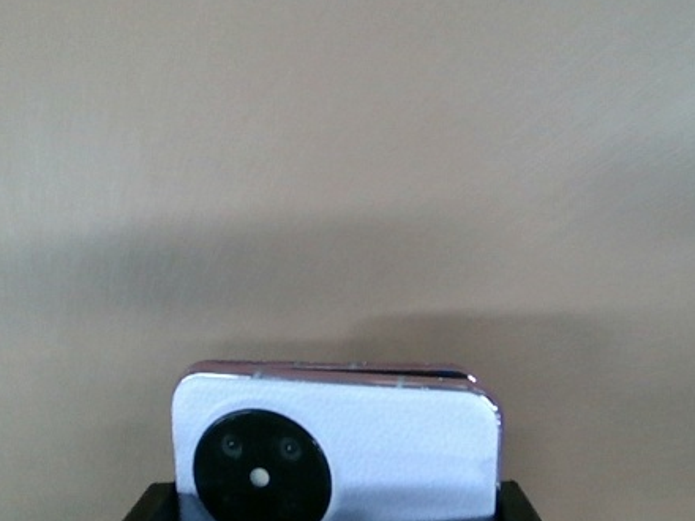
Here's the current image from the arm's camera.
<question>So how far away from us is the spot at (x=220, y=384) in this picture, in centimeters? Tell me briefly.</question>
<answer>Seen from the camera, the spot at (x=220, y=384) lies at a depth of 13.3 centimeters.</answer>
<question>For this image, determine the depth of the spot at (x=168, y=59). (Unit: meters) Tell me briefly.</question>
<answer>Measured from the camera, the spot at (x=168, y=59) is 0.207 meters away.</answer>
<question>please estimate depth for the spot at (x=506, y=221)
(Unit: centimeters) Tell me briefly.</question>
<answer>Looking through the camera, the spot at (x=506, y=221) is about 19.3 centimeters away.</answer>
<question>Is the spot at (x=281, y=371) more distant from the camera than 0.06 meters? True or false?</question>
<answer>true</answer>
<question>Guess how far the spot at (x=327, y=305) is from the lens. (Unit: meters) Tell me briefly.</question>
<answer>The distance between the lens and the spot at (x=327, y=305) is 0.207 meters.</answer>
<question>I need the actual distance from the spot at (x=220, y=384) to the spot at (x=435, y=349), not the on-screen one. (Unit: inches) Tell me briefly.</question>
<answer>The Euclidean distance from the spot at (x=220, y=384) to the spot at (x=435, y=349) measures 3.5 inches.</answer>
